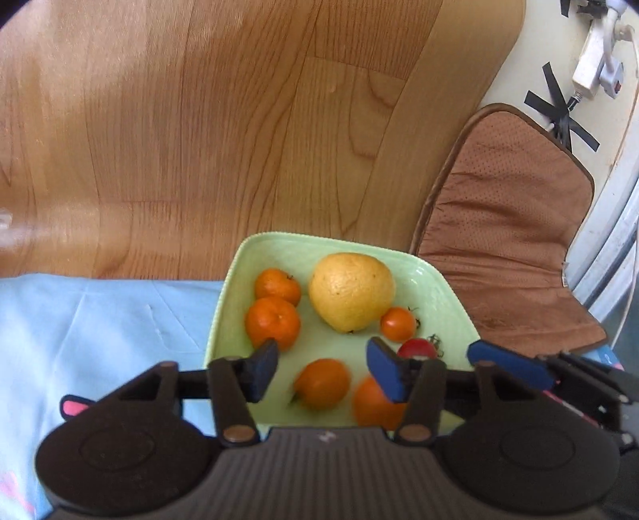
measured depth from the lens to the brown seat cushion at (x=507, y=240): 0.347 m.
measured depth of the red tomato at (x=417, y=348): 0.195 m.
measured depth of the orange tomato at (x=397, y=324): 0.220 m.
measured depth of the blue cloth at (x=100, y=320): 0.175 m.
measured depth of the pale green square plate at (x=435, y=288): 0.241 m.
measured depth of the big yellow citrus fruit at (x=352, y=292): 0.199 m.
